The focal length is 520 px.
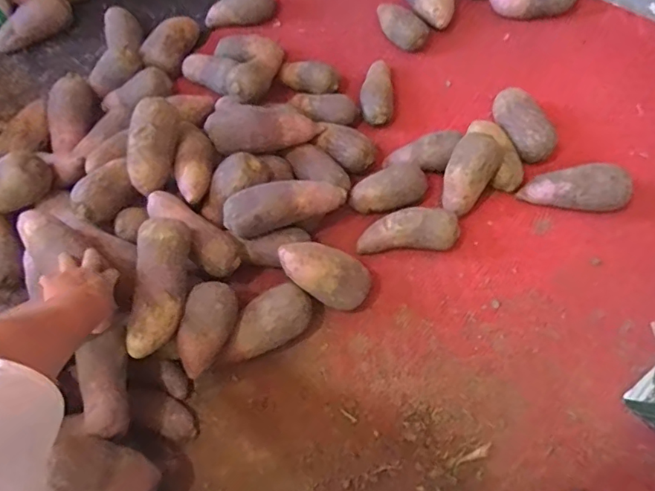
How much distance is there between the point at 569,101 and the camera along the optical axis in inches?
37.40

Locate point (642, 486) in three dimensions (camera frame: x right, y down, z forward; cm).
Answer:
(43.2, 33.1, 70.3)

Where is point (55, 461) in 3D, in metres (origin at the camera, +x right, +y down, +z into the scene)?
(-0.298, 0.237, 0.575)

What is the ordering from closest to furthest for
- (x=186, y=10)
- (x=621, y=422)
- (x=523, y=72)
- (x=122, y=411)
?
(x=122, y=411), (x=621, y=422), (x=523, y=72), (x=186, y=10)

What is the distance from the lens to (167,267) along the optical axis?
2.424ft

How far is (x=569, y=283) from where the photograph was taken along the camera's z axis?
0.83 meters

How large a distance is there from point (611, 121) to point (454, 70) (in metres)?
0.30

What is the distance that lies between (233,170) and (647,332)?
0.69m

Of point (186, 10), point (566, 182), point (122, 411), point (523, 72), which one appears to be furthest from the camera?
point (186, 10)

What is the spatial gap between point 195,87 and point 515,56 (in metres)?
0.63

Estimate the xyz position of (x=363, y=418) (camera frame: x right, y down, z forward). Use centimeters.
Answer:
(5.4, 25.5, 76.3)

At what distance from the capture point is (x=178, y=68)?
100.8 cm

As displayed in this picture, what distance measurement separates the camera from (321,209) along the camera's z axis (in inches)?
32.47

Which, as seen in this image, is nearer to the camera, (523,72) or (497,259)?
(497,259)

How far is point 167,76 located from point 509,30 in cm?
68.4

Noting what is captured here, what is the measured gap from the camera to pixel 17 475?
0.25 metres

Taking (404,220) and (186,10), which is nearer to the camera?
(404,220)

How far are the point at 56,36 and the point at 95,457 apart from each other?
0.93 m

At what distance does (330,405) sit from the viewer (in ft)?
2.54

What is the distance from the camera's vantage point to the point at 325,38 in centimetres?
104.5

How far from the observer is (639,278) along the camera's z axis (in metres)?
0.81

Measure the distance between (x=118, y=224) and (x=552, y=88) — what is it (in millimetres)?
812

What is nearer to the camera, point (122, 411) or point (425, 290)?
point (122, 411)
